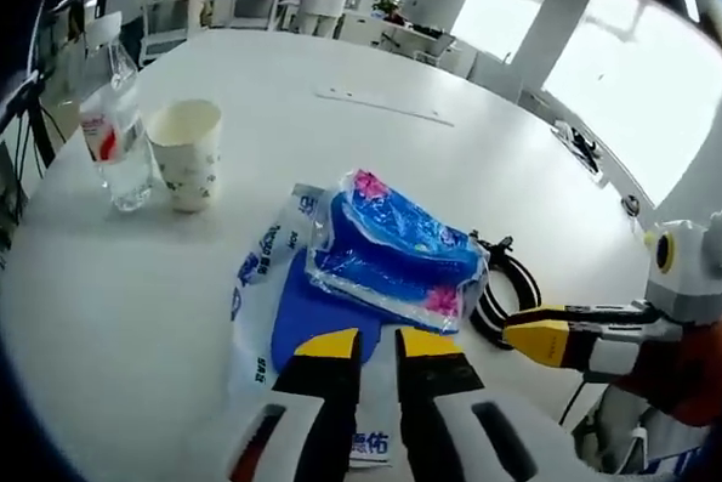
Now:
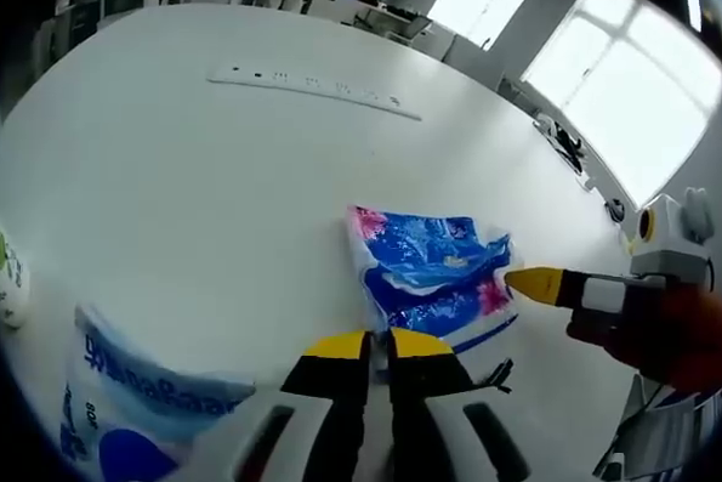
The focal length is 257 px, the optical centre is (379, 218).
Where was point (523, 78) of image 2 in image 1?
[543, 88]
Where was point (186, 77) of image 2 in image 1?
[301, 91]
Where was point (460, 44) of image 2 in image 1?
[483, 59]
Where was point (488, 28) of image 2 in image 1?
[508, 42]
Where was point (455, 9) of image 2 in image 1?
[476, 24]
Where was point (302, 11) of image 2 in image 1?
[335, 34]
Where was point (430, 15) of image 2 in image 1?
[453, 32]
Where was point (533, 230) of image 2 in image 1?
[534, 195]
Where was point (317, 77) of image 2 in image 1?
[385, 98]
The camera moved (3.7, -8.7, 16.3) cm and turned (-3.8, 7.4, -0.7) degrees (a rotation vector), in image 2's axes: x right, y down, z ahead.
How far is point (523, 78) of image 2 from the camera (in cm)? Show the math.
Same point in image 1: (543, 88)
Lens distortion: too large to triangulate
Depth by eye ≈ 208.5 cm
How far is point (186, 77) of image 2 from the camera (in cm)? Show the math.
Same point in image 1: (301, 91)
Lens distortion: too large to triangulate
Depth by eye ≈ 19.5 cm
